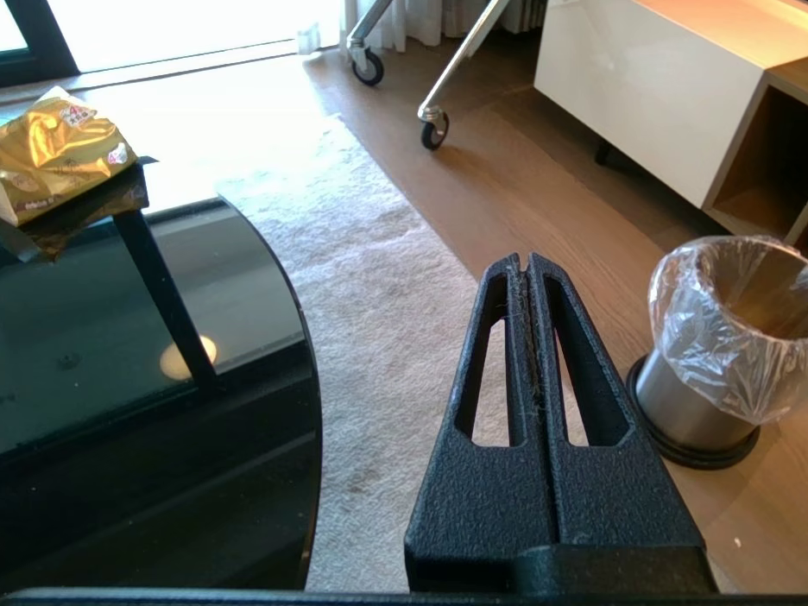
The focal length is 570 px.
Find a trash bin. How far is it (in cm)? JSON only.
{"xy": [760, 311], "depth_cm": 84.0}
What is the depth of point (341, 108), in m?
1.609
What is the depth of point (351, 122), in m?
1.560
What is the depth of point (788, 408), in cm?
68.0
